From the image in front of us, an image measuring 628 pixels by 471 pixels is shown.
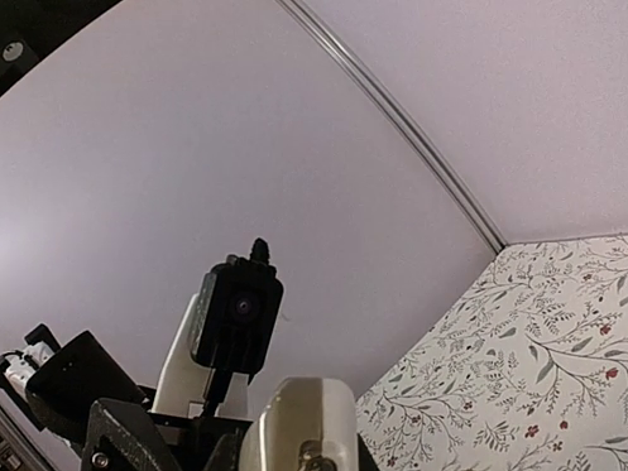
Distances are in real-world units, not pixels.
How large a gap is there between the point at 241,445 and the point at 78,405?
182mm

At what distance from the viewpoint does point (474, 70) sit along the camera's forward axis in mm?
618

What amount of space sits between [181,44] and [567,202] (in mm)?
780

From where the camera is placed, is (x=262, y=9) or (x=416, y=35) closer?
(x=416, y=35)

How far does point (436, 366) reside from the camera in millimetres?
662

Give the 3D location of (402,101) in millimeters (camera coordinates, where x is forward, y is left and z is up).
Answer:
(843, -183, 272)

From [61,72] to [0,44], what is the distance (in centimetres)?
227.5

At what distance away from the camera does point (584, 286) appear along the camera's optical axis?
526mm

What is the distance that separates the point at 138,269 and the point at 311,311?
13.04 inches

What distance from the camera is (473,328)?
0.677 metres

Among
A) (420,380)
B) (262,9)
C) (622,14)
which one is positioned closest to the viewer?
(622,14)

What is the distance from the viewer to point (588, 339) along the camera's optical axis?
0.438 m

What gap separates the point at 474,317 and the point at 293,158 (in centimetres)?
44.4

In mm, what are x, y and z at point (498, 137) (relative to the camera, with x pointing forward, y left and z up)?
(680, -317, 166)

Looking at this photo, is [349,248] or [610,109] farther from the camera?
[349,248]

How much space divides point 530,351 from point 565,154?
297mm

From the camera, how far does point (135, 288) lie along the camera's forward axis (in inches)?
29.09

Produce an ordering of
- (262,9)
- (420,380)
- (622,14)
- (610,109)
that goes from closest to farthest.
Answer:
(622,14), (610,109), (420,380), (262,9)

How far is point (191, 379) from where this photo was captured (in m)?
0.195

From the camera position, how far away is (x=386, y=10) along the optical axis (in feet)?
2.214

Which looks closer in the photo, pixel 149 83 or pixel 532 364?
pixel 532 364

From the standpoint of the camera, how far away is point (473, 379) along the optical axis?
0.557 meters

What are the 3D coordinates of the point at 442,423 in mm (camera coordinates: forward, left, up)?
(520, -174, -249)
